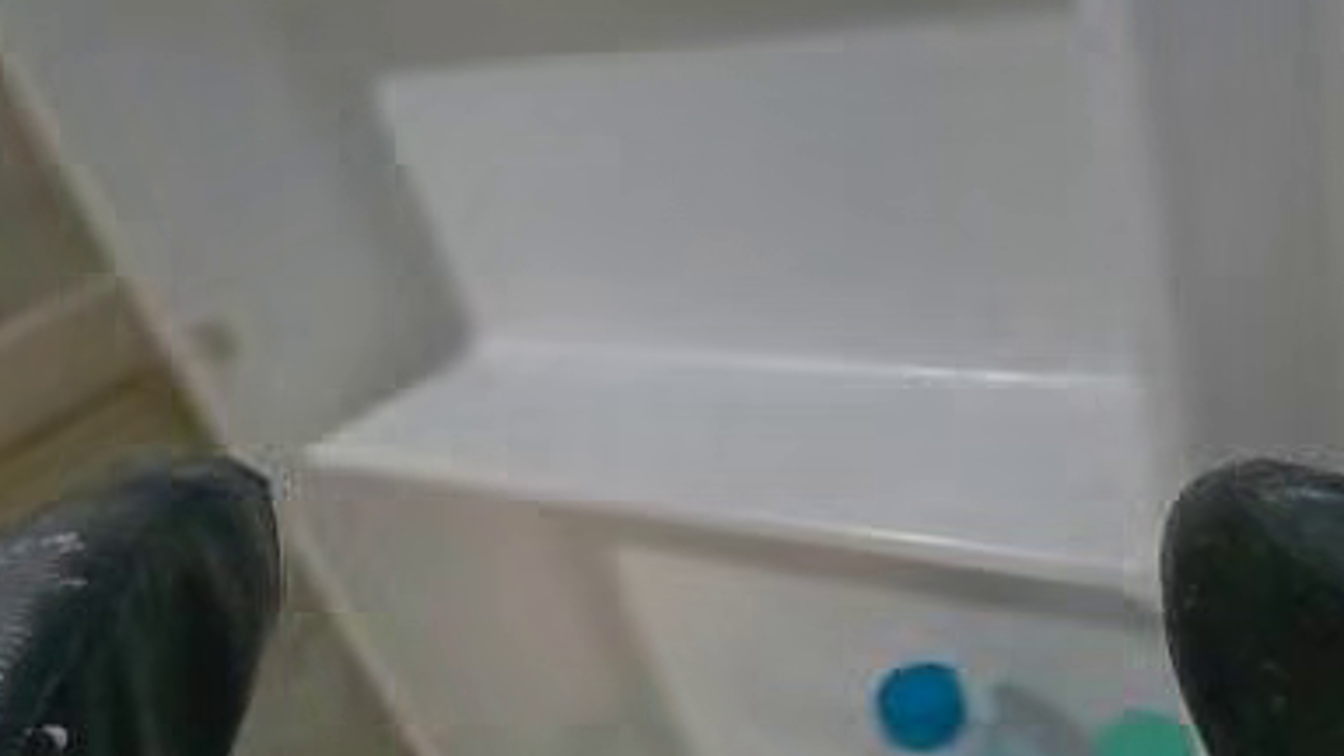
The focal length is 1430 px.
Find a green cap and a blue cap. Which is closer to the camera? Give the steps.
Green cap: at (1146, 750), depth ≈ 41.7 cm
Blue cap: at (918, 698), depth ≈ 47.4 cm
Comparison: 41.7 < 47.4
Closer to the camera: green cap
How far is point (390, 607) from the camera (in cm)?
56.7
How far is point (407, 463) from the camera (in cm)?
45.9
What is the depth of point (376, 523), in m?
0.55
